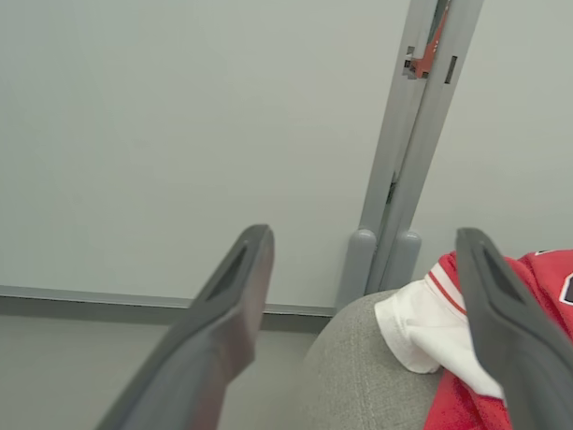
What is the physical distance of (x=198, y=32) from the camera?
52.4 centimetres

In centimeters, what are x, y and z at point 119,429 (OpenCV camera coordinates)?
(-2.3, 2.9, 6.6)

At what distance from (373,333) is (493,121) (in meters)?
0.369

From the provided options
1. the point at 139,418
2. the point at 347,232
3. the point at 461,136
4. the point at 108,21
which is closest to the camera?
the point at 139,418

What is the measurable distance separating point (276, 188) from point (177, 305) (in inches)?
9.98

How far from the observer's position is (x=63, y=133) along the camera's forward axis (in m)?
0.586

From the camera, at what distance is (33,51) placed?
537 millimetres

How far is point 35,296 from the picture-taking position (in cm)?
72.3

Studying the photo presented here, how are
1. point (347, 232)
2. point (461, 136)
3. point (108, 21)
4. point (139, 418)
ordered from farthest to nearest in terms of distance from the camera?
point (347, 232) > point (461, 136) > point (108, 21) > point (139, 418)

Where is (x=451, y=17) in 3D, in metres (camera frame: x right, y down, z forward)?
(0.196, -0.235, 0.515)

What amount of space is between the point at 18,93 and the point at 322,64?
353mm

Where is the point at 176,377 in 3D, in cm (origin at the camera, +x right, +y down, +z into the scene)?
(-1.7, 2.5, 7.5)

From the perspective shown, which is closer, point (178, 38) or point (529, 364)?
point (529, 364)

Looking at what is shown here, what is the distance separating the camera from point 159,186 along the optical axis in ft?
2.049

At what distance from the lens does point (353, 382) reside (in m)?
0.337

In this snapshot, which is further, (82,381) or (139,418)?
(82,381)

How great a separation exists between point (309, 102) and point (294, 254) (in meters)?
0.232

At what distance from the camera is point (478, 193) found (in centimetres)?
63.6

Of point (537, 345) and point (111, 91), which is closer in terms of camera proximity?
point (537, 345)

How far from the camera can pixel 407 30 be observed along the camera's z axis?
521mm

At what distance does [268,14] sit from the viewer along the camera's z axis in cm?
51.3

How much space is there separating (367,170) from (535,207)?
0.884 ft

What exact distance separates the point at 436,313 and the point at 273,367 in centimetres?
45.3
